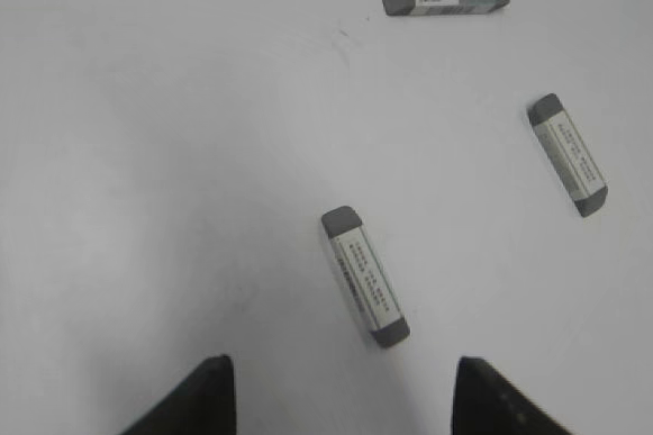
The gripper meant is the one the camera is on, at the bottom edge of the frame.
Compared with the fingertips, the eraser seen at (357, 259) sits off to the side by eight millimetres right.
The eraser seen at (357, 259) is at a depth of two hundred forty-seven millimetres.
